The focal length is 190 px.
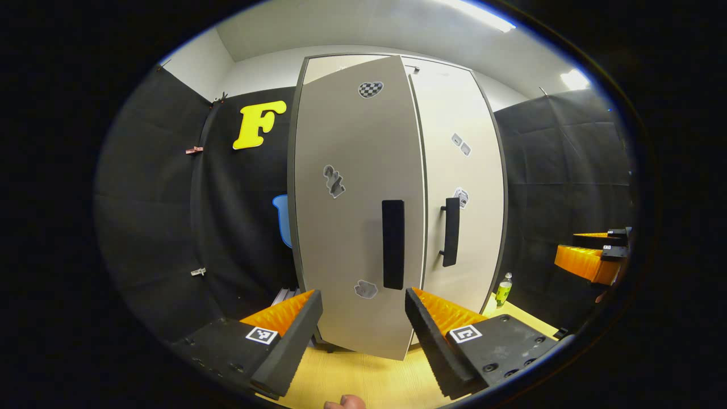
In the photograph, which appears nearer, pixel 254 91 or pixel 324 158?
pixel 324 158

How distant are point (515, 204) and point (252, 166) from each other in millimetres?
1694

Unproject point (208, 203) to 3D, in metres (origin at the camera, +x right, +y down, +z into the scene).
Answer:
(-0.825, -0.024, 0.707)

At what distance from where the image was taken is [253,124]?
2.540 ft

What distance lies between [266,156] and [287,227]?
1.425ft

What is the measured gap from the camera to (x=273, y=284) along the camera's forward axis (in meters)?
0.83

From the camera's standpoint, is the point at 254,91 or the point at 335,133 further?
the point at 254,91

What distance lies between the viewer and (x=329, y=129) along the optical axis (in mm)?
322

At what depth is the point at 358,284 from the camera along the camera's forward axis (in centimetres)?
31.5

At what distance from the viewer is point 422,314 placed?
96mm

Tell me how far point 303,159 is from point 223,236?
783 millimetres

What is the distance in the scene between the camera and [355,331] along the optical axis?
13.20 inches

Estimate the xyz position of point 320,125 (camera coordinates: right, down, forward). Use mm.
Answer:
(-89, -190, 332)

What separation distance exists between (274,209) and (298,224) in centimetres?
55.8

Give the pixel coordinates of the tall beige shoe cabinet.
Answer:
(454, 171)

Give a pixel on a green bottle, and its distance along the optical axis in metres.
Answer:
[503,289], 0.507 metres

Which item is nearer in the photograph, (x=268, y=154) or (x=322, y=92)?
(x=322, y=92)

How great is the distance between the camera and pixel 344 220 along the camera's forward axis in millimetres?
317

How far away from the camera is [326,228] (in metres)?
0.34
